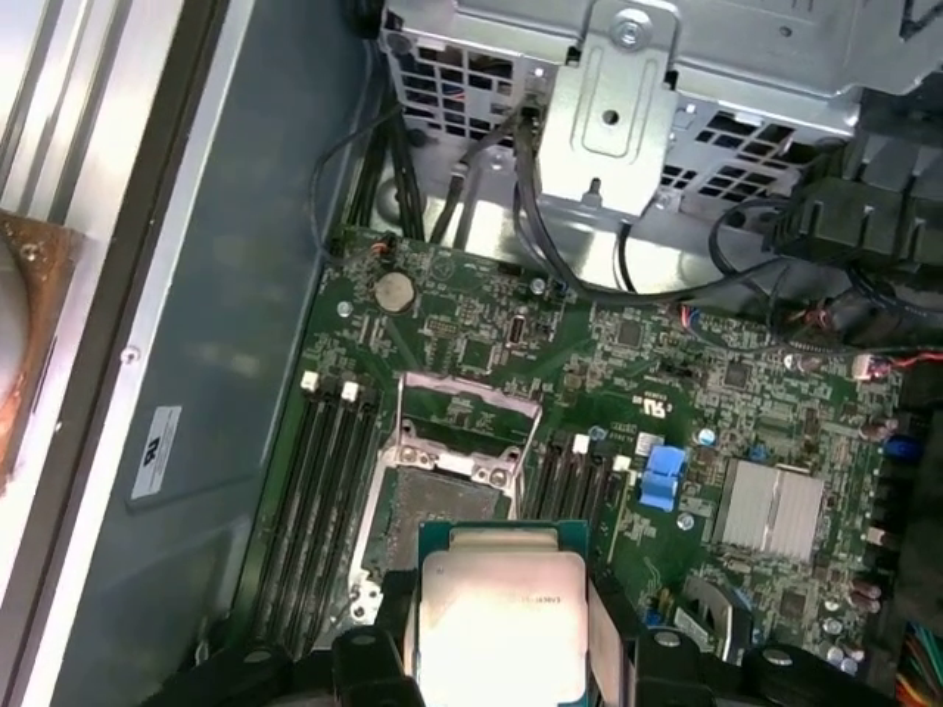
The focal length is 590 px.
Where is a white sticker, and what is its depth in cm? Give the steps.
Pixel: (149, 482)
Edge pixels: (144, 497), (169, 407)
Span in pixels = √((169 - 144)² + (497 - 407)²) = 93 px
True span ≈ 3.0 cm
Distance from the camera = focal length × true span / span in pixels = 590 × 3.0 / 93 = 19.0 cm
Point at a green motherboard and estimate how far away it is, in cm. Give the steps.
Pixel: (616, 379)
Edge pixels: (280, 427), (855, 570)
Span in pixels = √((855 - 280)² + (570 - 427)²) = 593 px
True span ≈ 29.9 cm
Distance from the camera = focal length × true span / span in pixels = 590 × 29.9 / 593 = 29.7 cm
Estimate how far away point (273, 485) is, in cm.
29.7
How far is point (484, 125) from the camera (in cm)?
29.8
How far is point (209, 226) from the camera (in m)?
0.17
